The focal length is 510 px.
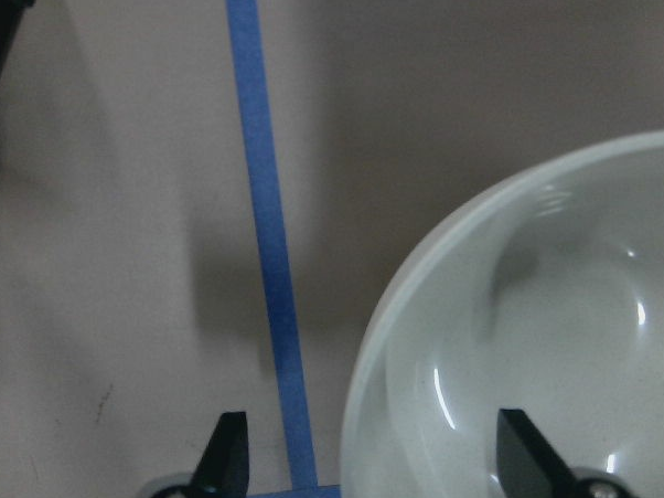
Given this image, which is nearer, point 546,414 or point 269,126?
point 269,126

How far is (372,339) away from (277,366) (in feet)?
0.256

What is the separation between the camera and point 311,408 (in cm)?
19.7

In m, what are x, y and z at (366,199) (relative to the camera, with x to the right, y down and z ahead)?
(0.012, -0.018, 0.181)

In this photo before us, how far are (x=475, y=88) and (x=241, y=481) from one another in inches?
5.70

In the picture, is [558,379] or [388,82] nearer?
[388,82]

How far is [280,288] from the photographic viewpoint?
18.7 cm

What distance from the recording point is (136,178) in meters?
0.177

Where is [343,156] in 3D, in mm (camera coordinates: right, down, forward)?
(4, -32, 178)

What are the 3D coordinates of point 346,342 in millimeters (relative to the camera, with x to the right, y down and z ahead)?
(6, 35, 192)

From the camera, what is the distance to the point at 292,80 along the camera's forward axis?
17.2 centimetres

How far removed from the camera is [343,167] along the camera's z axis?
0.179 metres

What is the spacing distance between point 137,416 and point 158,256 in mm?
64

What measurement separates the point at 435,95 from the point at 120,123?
0.107 metres

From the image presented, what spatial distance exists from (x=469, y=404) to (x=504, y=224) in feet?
0.230

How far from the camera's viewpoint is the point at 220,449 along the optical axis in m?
0.128

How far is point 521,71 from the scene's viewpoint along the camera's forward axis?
6.89 inches

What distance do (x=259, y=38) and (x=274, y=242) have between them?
0.069 m

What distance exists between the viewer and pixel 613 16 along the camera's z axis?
17.3cm

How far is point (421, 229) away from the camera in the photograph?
18.4 centimetres

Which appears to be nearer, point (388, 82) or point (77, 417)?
point (388, 82)
